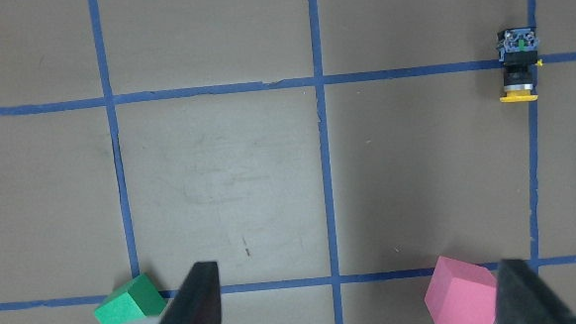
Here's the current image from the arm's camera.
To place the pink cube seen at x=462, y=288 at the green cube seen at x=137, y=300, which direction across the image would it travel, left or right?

Left

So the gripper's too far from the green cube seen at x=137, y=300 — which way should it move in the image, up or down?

Down

